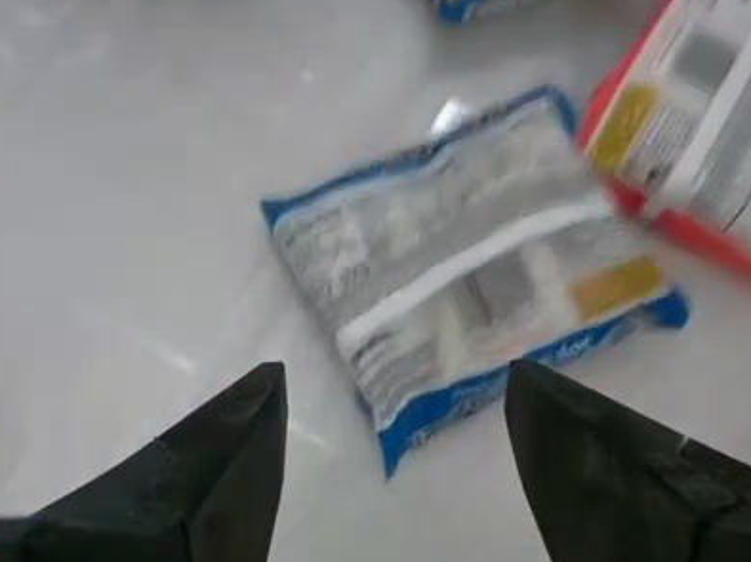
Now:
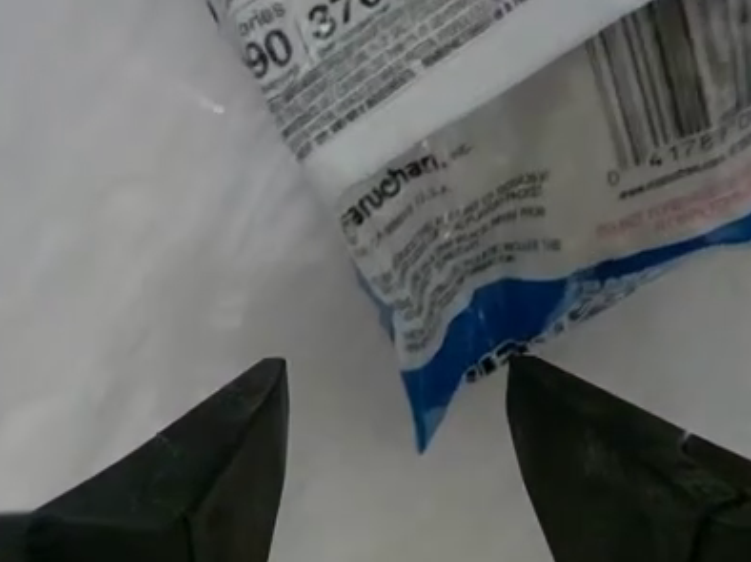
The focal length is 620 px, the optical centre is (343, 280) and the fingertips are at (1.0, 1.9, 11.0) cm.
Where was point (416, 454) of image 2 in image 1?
[385, 483]
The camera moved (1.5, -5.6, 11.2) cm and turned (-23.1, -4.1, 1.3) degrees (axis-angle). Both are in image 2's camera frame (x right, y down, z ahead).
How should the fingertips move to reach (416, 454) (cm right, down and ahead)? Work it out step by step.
Match in image 1: (385, 483)
Lens distortion: small
With the camera's turn undone = (385, 483) rotated by (23.1, 4.1, -1.3) degrees = (429, 225)
Disparity in y = 225 - 454 = -229 px
Pixels from centre = 225 - 280 = -55 px
Depth = (focal length * move down - pixels from centre * move ahead) / disparity = (620 * (-5.6) - (-55) * 11.2) / (-229) = (-3472 - (-616)) / (-229) = -2856 / (-229) = 12.5 cm
Right of the camera = (x - centre x) * depth / focal length = (416 - 343) * 12.5 / 620 = 1.5 cm
Down from the camera = (y - centre y) * depth / focal length = (454 - 280) * 12.5 / 620 = 3.5 cm
From the fingertips = (right, down, depth) - fingertips = (1.5, 3.5, 12.5) - (1.0, 1.9, 11.0) = (0.5, 1.6, 1.5) cm
Between the fingers? no
